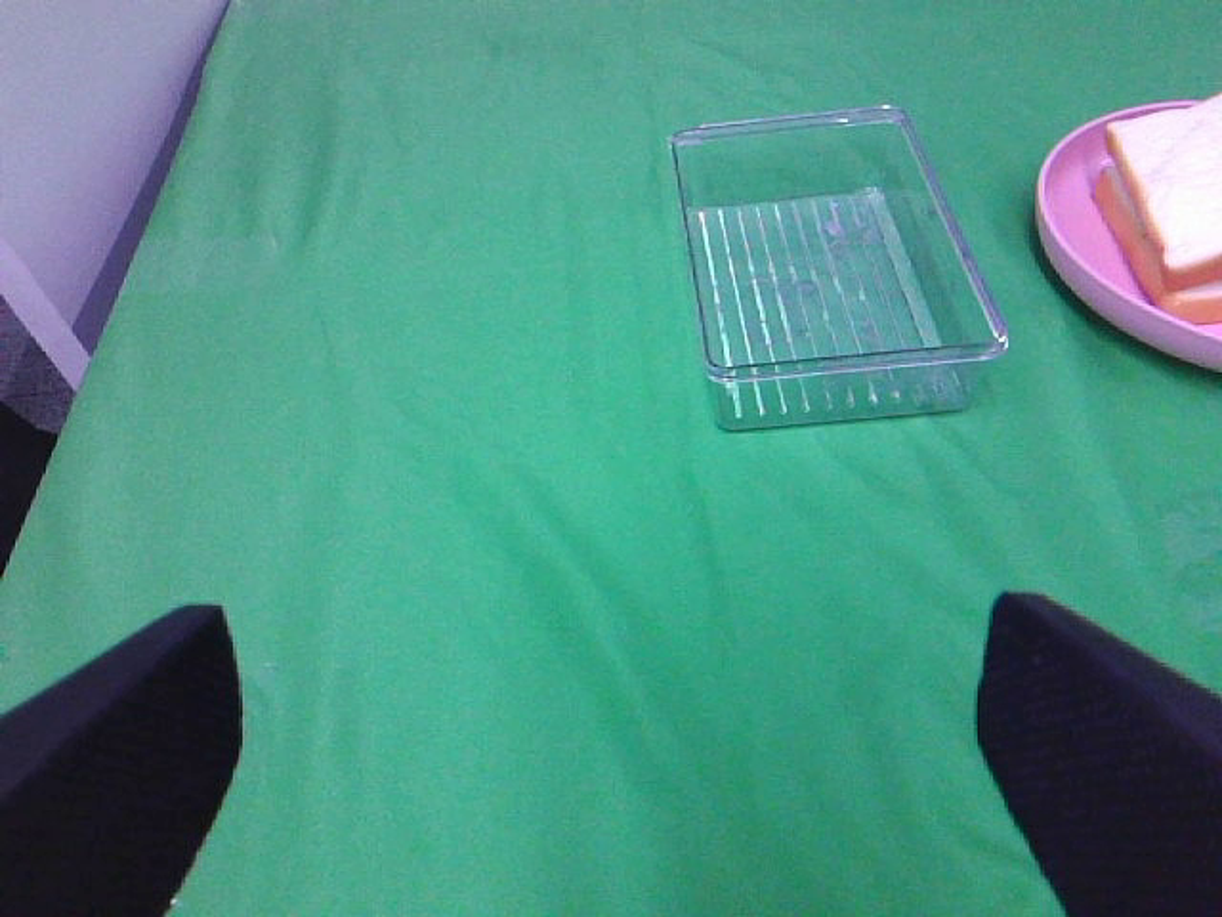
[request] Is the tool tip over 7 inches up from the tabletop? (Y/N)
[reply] Y
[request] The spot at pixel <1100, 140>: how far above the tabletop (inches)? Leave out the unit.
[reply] 0.9
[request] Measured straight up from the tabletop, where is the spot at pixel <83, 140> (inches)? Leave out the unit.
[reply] 1.5
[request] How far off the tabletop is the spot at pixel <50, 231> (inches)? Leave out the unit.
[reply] 0.8
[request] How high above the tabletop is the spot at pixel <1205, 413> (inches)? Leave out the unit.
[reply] 0.0
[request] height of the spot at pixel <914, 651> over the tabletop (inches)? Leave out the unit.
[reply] 0.0
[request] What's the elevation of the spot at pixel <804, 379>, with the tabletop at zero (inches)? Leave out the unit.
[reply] 0.9
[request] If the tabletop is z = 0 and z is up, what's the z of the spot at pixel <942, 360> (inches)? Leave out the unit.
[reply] 1.4
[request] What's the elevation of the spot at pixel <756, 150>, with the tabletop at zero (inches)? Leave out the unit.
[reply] 1.0
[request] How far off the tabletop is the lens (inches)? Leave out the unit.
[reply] 14.0
